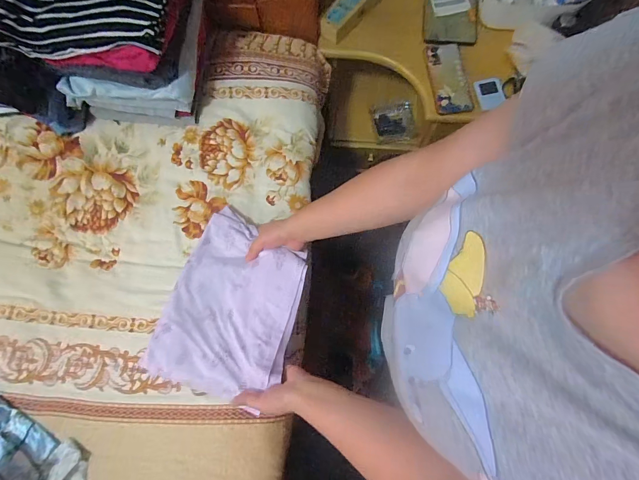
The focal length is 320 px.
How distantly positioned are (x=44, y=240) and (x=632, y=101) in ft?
2.767

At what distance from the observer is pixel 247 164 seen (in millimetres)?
631

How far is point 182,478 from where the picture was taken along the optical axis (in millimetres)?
515

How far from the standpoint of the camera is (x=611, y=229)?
7.17 inches

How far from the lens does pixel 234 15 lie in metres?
0.673

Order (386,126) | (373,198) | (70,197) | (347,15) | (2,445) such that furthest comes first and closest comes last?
(386,126)
(347,15)
(70,197)
(2,445)
(373,198)

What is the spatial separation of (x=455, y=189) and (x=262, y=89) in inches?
19.64

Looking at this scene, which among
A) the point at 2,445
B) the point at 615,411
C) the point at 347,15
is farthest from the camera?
the point at 347,15

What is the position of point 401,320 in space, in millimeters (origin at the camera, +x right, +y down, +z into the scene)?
(81, 79, 312)

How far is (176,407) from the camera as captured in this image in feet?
1.761

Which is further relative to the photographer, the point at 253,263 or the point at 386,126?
the point at 386,126

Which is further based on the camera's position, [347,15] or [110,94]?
[347,15]

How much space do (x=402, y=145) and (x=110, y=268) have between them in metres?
0.729

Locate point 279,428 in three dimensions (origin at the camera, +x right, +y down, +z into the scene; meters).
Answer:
(-0.068, 0.321, 0.543)

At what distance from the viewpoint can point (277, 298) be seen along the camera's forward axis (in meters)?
0.532

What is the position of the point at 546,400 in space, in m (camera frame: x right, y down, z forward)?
(0.139, 0.098, 0.194)

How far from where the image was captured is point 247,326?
530 millimetres

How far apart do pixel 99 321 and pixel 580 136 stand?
706 millimetres

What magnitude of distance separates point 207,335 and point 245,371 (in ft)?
0.288

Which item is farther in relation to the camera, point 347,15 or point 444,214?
point 347,15

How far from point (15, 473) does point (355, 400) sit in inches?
22.33

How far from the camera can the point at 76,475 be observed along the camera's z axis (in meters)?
0.521

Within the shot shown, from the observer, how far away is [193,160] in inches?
24.97
